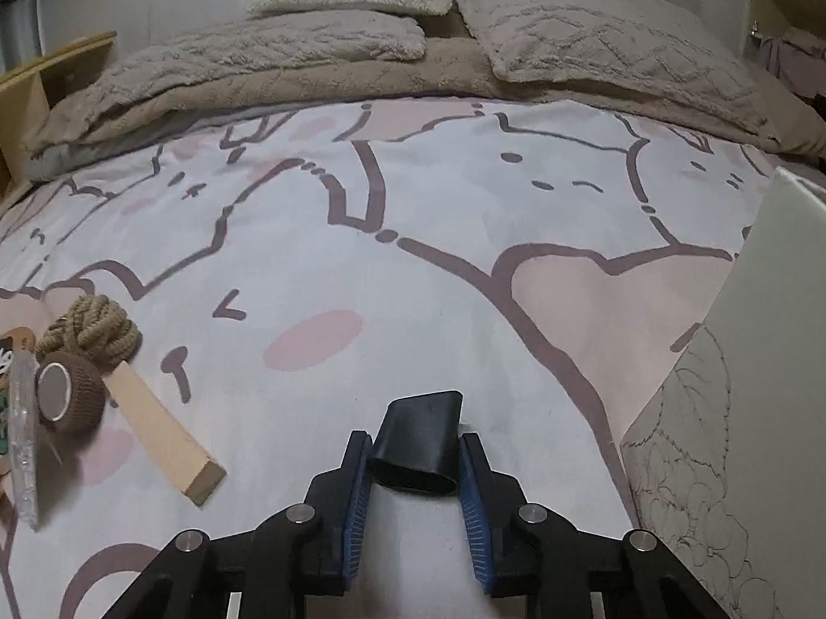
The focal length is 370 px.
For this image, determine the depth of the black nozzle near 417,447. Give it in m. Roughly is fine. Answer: It's roughly 0.11 m from the lens.
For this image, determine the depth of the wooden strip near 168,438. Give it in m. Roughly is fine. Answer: It's roughly 0.12 m from the lens.
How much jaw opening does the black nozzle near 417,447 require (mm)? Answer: About 25 mm across.
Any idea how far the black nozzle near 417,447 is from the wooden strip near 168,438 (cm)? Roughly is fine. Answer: I'd say 10 cm.
